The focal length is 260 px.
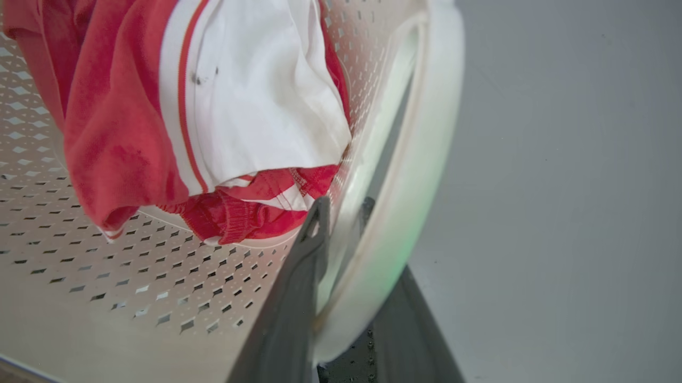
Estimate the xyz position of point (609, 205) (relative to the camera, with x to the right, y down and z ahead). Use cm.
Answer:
(36.4, 2.2, 34.0)

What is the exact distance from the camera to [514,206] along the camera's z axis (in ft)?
1.089

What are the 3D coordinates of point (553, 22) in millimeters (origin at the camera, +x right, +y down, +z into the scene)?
(286, -223, 338)

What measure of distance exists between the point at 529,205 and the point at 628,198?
0.499ft

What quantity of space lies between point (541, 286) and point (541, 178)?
139mm

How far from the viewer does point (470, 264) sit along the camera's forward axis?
0.328 meters

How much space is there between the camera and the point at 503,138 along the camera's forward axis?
0.334 m

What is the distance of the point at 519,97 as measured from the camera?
0.332 m

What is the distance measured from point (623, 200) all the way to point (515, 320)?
22.1 cm

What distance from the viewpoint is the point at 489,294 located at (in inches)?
12.97

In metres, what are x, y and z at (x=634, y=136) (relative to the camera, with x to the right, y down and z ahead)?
(0.400, -0.071, 0.337)

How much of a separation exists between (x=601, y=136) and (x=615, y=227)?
0.122 meters

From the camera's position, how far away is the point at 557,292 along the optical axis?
0.326 meters

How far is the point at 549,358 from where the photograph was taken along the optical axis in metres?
0.328

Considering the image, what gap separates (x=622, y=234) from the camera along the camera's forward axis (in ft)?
1.081

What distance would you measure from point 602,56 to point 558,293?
1.054ft

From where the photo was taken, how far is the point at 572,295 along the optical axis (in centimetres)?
32.5

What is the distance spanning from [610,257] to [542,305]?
4.31 inches
